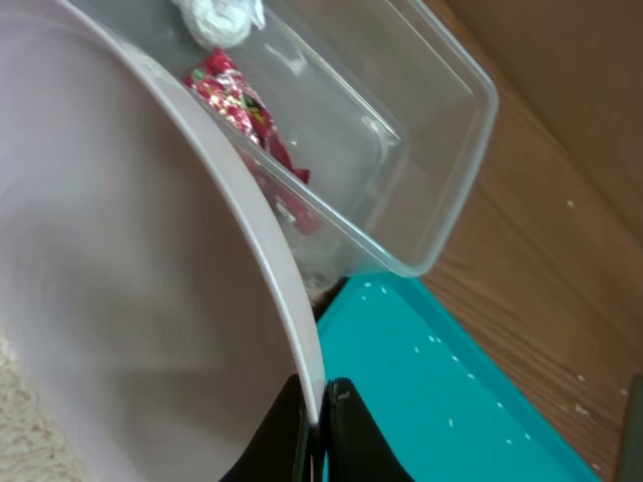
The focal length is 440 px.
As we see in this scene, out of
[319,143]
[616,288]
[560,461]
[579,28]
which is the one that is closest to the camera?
[319,143]

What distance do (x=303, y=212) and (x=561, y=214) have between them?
1.358ft

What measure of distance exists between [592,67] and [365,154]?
11.96 inches

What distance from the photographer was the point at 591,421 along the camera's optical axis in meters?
0.475

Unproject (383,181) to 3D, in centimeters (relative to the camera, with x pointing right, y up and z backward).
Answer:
(5.5, 5.3, -38.7)

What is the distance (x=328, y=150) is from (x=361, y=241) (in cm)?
14.2

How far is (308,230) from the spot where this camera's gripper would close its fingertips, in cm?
17.9

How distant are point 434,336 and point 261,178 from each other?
8.96 inches

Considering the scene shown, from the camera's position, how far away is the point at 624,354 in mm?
536

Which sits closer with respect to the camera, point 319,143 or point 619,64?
point 319,143

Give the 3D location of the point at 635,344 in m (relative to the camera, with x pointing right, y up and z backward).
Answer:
(0.403, -0.133, -0.552)

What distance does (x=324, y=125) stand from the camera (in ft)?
1.212

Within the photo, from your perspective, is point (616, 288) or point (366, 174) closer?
point (366, 174)

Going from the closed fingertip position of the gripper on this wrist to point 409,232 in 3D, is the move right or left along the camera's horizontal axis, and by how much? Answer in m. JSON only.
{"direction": "right", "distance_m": 0.061}

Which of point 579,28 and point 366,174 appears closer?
point 366,174

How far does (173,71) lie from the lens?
312mm

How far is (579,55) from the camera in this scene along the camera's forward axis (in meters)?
0.478

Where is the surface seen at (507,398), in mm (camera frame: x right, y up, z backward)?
(173, -147, -404)

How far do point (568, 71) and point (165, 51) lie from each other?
440 millimetres

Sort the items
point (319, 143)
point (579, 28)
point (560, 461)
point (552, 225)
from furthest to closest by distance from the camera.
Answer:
1. point (552, 225)
2. point (579, 28)
3. point (560, 461)
4. point (319, 143)

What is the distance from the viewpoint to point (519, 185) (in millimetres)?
501

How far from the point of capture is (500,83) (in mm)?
527

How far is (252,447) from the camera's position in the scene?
0.206ft

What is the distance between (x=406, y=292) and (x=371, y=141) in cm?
13.8

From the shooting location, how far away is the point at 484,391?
1.311ft

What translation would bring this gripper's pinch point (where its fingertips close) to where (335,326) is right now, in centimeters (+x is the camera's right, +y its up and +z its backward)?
(1.2, -3.1, -24.1)

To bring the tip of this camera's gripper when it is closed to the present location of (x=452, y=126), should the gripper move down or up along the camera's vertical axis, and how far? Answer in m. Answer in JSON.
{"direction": "up", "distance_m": 0.125}
